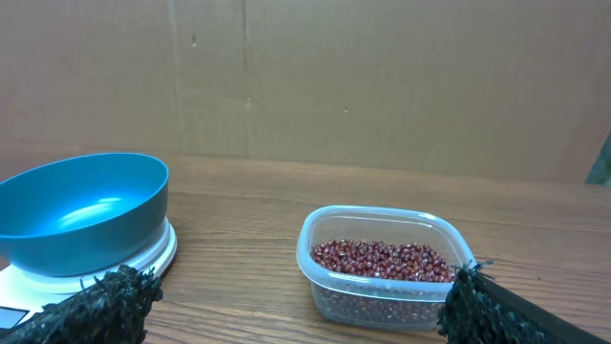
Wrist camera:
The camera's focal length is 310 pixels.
<question>Along the approach axis only, how far from the fingertips to the white scale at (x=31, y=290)?</question>
<answer>13.9 centimeters</answer>
<question>Which direction, left or right, aligns the end effector with the blue bowl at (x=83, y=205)?</question>
<answer>Left</answer>
<question>What direction, left or right, puts the gripper in line with the white scale?</question>
<answer>Left</answer>
<question>Relative to the claw's center line in the wrist camera, how far up or down is the white scale?</question>
<answer>Down by 14.8 centimeters</answer>
